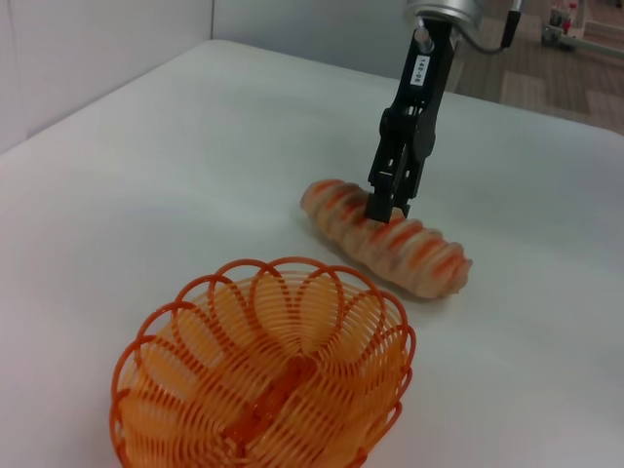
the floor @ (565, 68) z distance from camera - 3084 mm
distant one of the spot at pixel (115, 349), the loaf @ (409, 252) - the loaf @ (409, 252)
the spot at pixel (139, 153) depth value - 567 mm
